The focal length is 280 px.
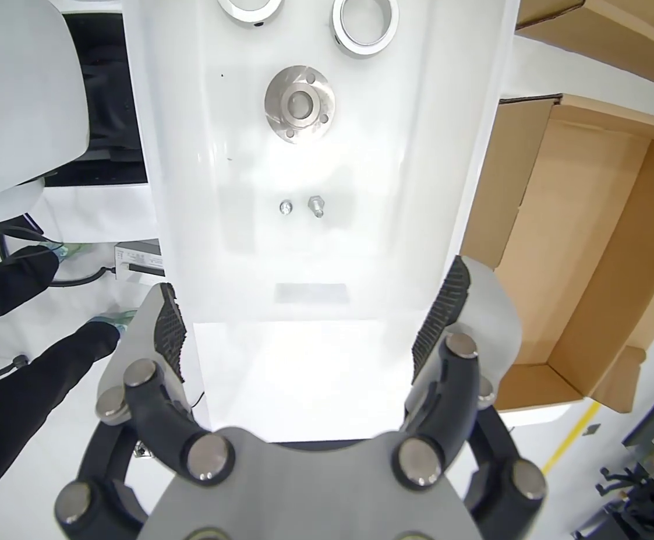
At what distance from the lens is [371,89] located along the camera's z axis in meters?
0.223

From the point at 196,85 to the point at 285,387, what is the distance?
0.345 meters

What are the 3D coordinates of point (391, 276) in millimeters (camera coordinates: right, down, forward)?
(67, 8, 310)

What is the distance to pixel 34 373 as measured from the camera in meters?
0.700

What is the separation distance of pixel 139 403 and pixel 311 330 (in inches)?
10.52

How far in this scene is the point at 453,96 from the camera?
0.233 m

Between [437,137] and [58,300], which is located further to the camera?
[58,300]

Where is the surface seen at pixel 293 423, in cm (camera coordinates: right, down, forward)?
(-5.3, 22.7, 40.5)

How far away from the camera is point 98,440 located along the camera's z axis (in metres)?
0.069

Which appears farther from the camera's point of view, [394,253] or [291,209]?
[394,253]

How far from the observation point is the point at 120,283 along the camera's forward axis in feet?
3.218

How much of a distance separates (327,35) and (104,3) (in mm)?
480

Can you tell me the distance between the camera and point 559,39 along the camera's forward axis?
20.8 cm

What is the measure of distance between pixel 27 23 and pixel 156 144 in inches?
7.26

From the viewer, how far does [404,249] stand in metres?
0.296

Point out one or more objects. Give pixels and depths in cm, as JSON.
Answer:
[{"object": "round flange", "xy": [300, 105], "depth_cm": 20.7}]

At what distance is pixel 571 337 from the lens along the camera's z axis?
0.367m
